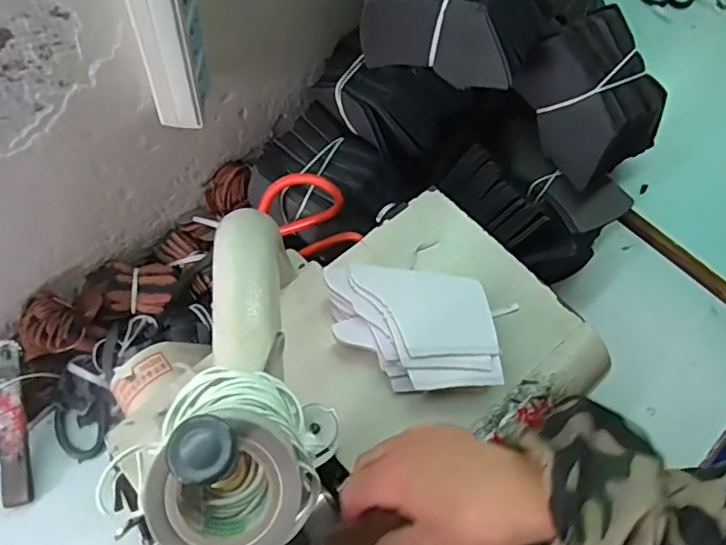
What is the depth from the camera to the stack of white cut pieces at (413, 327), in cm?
42.9
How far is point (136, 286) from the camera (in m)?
0.548
